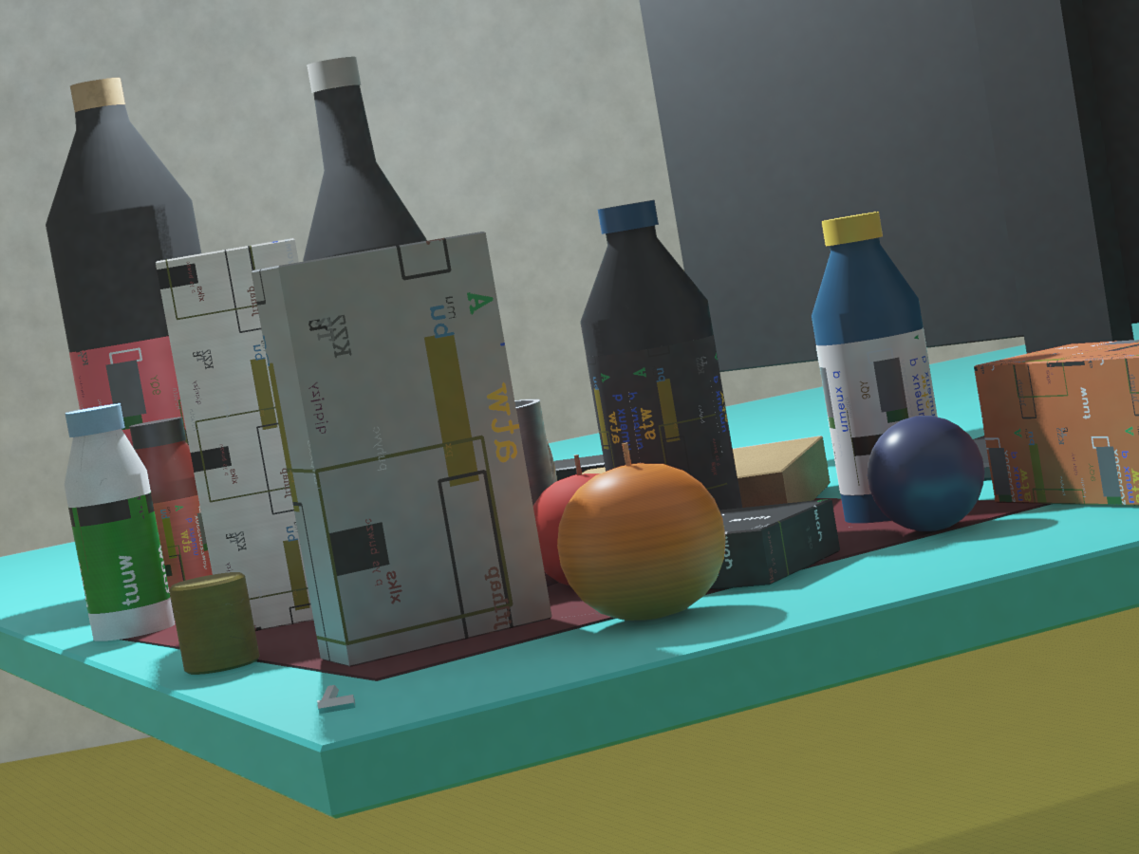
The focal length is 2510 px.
> What distance separates the bottle @ column 867, row 354 from the camera? I need it in m.
1.29 m
> I want to know how far the ball @ column 925, row 473 is from the camera. I need it in m.
1.20 m
> The spot at pixel column 709, row 221 and the cylinder @ column 214, row 622: which of them is farther from the lens?
the spot at pixel column 709, row 221
> Depth reading at the box @ column 401, row 447? I need it in m.
1.13 m
> Which object has the greater depth, the spot at pixel column 400, row 498 or the spot at pixel column 925, row 392?
the spot at pixel column 925, row 392
> From this vantage point, how far off is the spot at pixel column 1011, row 224? I need it in m.
1.42 m
